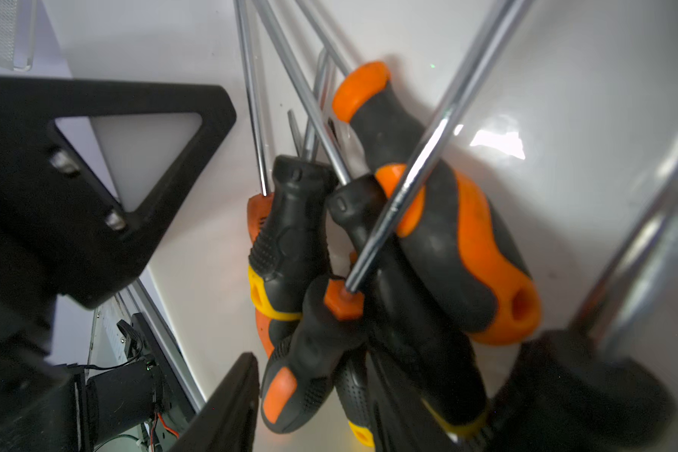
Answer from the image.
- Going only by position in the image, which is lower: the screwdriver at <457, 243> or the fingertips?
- the fingertips
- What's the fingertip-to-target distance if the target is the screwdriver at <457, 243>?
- roughly 66 mm
